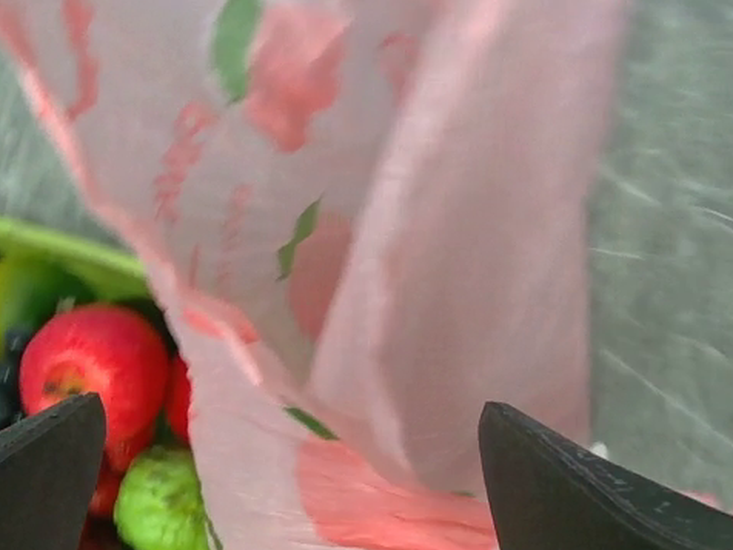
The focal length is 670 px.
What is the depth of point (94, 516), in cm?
39.8
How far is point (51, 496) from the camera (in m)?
0.12
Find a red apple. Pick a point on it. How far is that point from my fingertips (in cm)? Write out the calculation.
Where the fingertips would meet: at (289, 412), depth: about 14.9 cm
Red apple: at (94, 352), depth: about 34.4 cm
Ahead = object depth - fingertip depth = 34.4 - 14.9 = 19.5 cm
Right of the fingertips: about -10.9 cm
Down from the fingertips: about -0.8 cm
Distance = sqrt(ahead^2 + right^2 + down^2) = sqrt(19.5^2 + (-10.9)^2 + (-0.8)^2) = 22.4 cm
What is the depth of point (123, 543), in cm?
37.0
